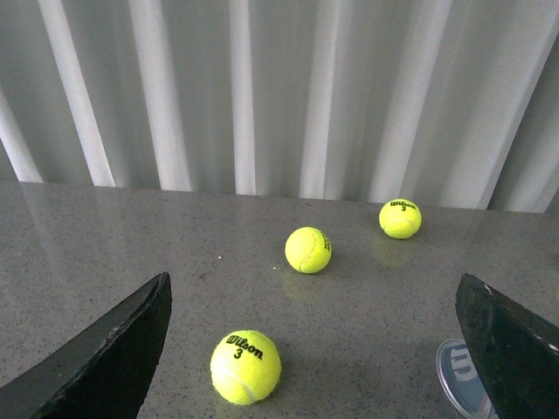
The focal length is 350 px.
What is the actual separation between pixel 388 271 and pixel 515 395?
0.466 meters

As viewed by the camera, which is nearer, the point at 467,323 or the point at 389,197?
the point at 467,323

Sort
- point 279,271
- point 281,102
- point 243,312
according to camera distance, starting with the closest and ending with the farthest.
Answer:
point 243,312 < point 279,271 < point 281,102

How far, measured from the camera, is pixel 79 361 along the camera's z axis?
65 mm

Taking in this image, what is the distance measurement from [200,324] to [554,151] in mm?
681

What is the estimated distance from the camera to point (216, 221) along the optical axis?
2.048 feet

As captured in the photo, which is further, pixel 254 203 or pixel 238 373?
pixel 254 203

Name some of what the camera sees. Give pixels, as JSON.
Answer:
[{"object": "clear round disc", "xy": [462, 374]}]

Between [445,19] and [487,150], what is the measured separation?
24.8 cm

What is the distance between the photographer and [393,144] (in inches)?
25.29

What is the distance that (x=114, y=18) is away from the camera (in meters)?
0.557

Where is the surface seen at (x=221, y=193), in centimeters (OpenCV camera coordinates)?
(-11.9, -4.3, 71.6)

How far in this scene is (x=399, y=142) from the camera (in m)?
0.636

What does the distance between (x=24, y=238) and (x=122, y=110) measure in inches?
10.90

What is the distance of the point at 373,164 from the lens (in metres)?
0.681

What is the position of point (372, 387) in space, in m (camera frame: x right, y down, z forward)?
(0.098, 0.181, 0.363)

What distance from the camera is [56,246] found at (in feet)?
1.759

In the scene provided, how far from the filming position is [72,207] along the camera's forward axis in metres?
0.639
